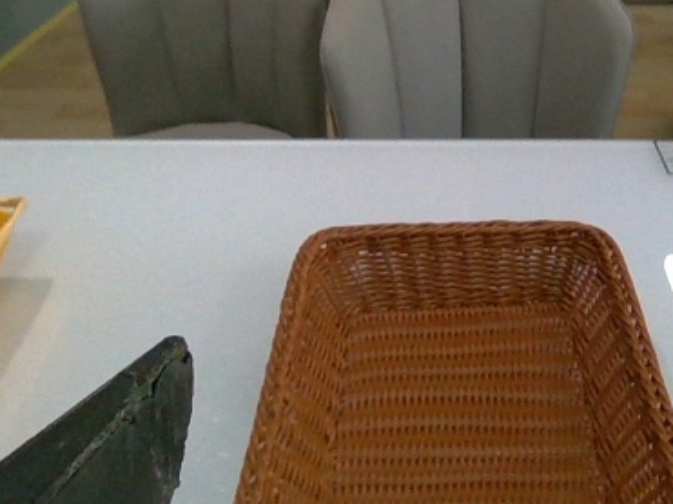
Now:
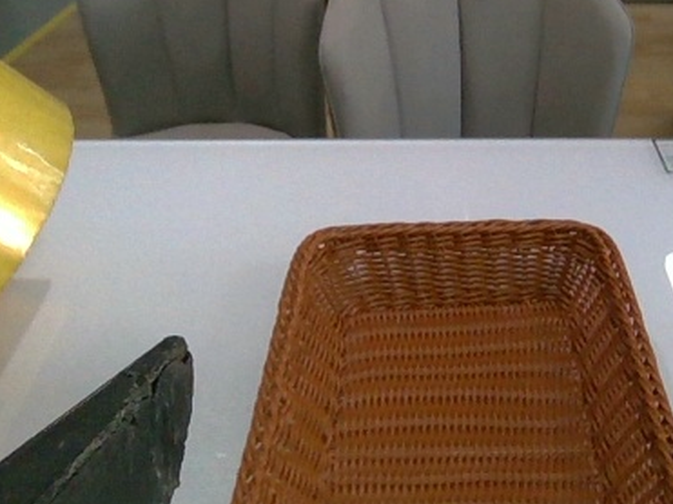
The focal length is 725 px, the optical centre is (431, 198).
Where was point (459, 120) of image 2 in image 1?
[460, 121]
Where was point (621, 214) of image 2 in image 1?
[622, 216]
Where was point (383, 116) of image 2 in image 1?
[384, 117]
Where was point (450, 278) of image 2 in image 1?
[452, 278]
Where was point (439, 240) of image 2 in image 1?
[441, 240]
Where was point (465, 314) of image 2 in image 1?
[467, 315]
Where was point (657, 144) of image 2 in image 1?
[658, 145]
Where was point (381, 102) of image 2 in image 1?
[383, 103]
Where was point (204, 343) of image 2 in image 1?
[206, 343]
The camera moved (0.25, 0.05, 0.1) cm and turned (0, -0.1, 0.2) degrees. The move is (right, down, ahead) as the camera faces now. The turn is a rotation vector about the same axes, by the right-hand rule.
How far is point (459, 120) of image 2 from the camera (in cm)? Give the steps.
In image 1: (460, 121)
Lens distortion: small
With the camera's turn undone = (460, 121) rotated by (0, 0.1, -0.2) degrees = (461, 121)
Parallax in x = 461 - 459 = 2 px, too small to triangulate
Depth by eye: about 113.2 cm
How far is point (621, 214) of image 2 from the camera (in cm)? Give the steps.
In image 1: (622, 216)
Lens distortion: small
With the camera's turn undone = (622, 216) rotated by (0, 0.1, -0.2) degrees = (623, 215)
Parallax in x = 623 - 621 = 2 px, too small to triangulate
Depth by eye: about 71.5 cm
